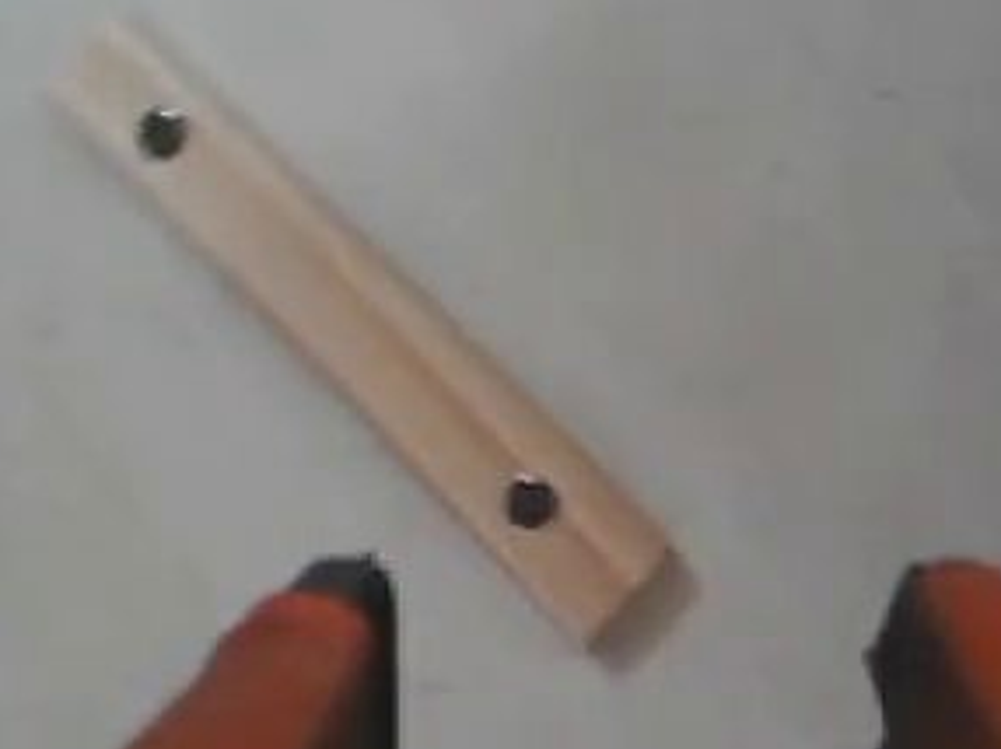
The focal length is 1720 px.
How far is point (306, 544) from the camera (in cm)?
24.8
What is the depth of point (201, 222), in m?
0.251
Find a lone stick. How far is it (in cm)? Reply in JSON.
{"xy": [358, 327], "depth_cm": 24.2}
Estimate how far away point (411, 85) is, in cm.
24.8
